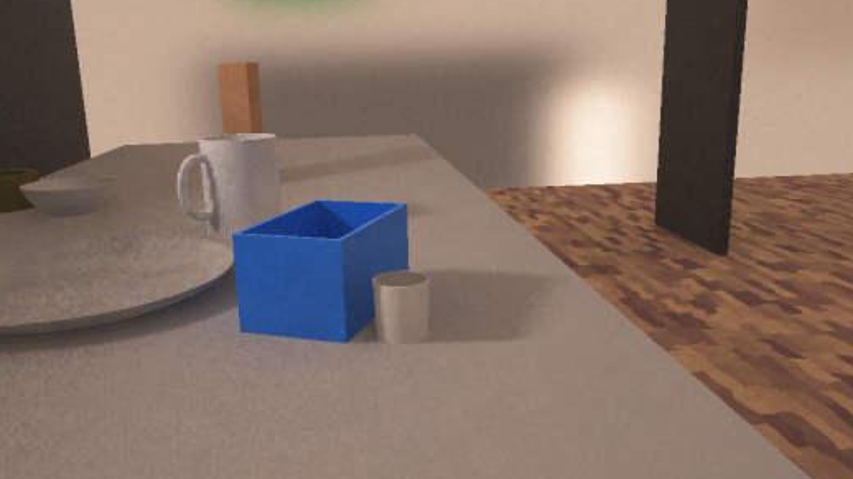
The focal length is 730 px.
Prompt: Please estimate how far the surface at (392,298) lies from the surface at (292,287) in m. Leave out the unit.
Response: 0.073

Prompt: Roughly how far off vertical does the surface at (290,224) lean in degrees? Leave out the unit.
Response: 0

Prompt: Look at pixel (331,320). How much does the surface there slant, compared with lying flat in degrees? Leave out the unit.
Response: 90

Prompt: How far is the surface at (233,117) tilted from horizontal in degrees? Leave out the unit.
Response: 90

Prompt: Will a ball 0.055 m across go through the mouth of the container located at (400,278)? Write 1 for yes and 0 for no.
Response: 0

